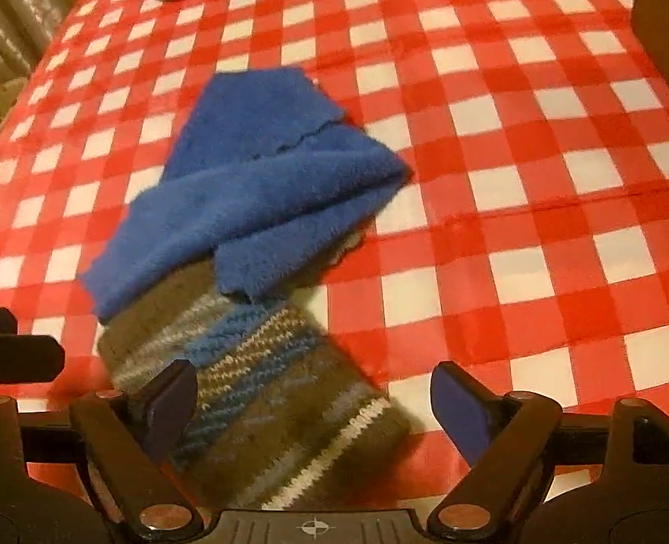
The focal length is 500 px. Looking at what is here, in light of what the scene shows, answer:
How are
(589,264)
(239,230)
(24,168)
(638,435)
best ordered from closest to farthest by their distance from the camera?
(638,435) → (589,264) → (239,230) → (24,168)

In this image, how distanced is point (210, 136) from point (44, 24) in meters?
1.630

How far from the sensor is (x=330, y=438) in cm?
19.5

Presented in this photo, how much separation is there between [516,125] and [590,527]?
25.6cm

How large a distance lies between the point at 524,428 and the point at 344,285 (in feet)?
0.557

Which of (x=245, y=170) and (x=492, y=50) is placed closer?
(x=245, y=170)

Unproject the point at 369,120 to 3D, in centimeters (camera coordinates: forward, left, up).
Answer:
(30.0, -2.2, 9.2)

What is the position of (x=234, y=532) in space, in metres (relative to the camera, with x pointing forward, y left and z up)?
(0.055, 0.012, -0.032)

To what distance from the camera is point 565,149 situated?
253 mm

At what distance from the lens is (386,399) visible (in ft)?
0.667

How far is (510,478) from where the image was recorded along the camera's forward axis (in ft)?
0.222

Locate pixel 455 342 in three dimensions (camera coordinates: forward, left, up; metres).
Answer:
(0.219, -0.053, -0.031)

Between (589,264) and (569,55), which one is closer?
(589,264)

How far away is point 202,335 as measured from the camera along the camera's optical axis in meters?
0.228

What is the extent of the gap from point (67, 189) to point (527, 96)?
326 mm

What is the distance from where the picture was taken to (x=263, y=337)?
223mm

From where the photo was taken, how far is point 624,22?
29.3 centimetres

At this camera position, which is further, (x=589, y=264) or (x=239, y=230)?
(x=239, y=230)

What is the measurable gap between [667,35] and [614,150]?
9.3cm

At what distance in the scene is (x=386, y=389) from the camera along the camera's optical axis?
8.54 inches

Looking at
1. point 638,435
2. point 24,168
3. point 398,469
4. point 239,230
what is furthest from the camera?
point 24,168

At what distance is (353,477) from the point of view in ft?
0.623

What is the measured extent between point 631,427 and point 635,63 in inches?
11.62
